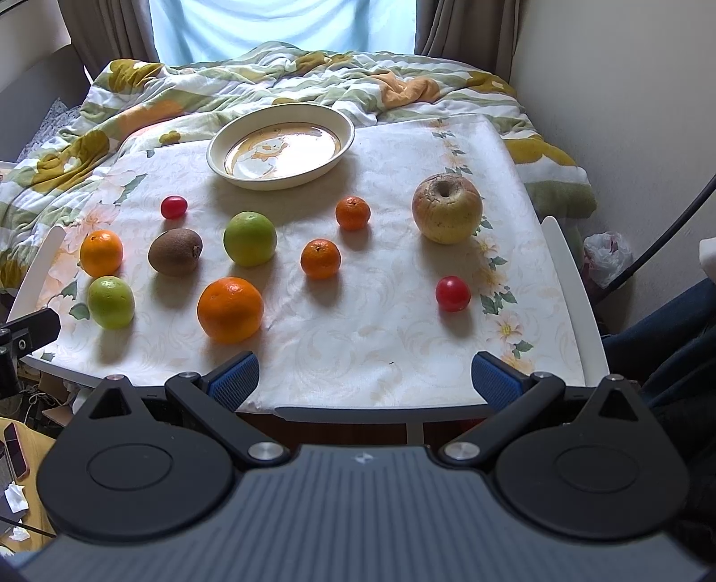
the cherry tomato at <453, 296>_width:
3.1 centimetres.
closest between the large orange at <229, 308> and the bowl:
The large orange.
